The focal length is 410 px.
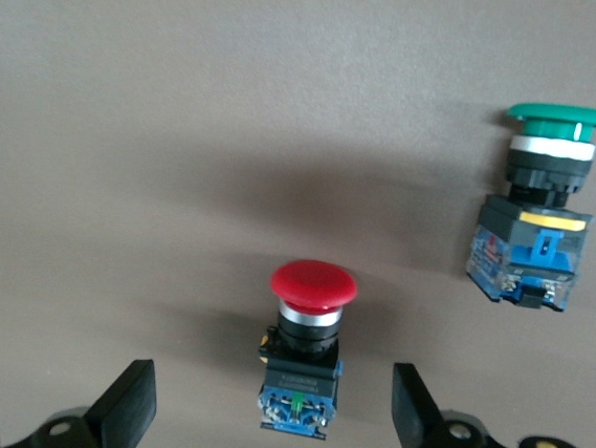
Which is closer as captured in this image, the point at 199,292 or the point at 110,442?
the point at 110,442

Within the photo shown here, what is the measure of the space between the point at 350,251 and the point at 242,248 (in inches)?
2.12

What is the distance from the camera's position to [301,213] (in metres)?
0.197

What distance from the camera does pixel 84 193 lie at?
0.208 metres

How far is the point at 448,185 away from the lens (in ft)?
0.606

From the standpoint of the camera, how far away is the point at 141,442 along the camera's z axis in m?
0.239

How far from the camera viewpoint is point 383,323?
20.4cm

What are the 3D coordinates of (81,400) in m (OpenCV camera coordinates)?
(-0.128, 0.104, 0.238)

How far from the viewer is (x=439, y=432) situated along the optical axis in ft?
0.342

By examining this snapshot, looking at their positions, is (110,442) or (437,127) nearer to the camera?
(110,442)

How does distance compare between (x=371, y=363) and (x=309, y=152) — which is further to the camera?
(x=371, y=363)

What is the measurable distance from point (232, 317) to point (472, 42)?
0.173 metres

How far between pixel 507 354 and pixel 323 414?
97 mm

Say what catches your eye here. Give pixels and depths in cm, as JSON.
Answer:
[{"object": "green cap", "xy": [564, 115], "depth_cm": 14.3}]

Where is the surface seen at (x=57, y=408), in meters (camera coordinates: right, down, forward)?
(-0.144, 0.110, 0.242)

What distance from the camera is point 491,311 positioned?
0.195 m

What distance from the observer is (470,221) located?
187 millimetres

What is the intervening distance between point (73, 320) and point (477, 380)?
0.219 metres
